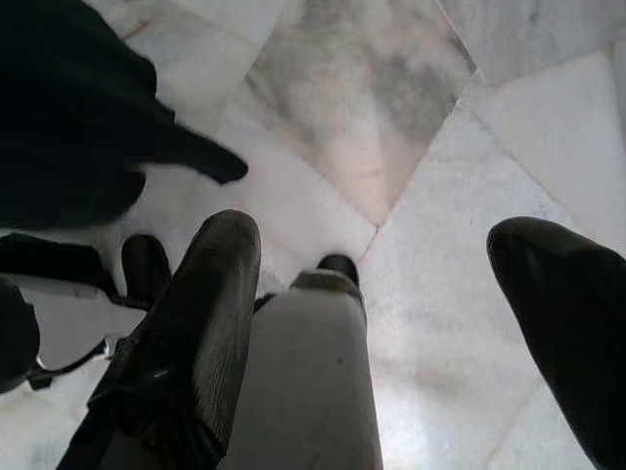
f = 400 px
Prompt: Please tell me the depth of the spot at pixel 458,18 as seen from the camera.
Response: Around 0.586 meters.

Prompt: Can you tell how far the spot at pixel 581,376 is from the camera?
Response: Around 0.072 meters.

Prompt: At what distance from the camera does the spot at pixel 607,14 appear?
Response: Around 0.573 meters.

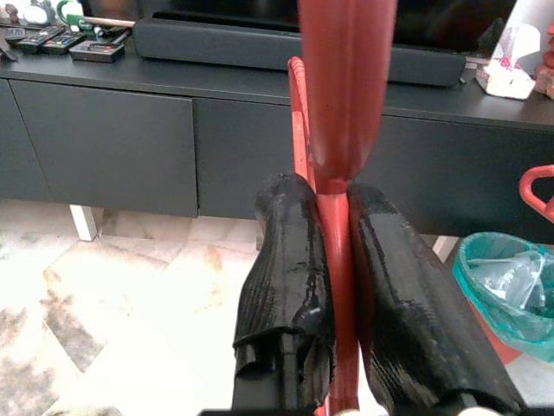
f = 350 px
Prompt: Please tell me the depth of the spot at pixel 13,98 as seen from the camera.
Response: Around 0.745 meters.

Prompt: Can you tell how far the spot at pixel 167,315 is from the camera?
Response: Around 0.943 meters.

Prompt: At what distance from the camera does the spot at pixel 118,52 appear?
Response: Around 0.830 meters.

